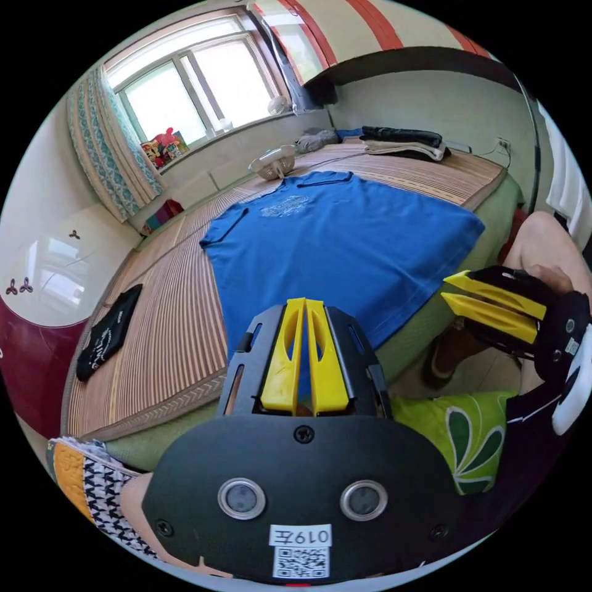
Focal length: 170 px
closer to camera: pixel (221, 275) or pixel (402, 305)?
Pixel (402, 305).

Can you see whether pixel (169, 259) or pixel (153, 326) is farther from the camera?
Pixel (169, 259).

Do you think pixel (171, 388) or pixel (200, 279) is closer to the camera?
Pixel (171, 388).

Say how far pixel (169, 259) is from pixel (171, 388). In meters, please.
About 0.759 m.

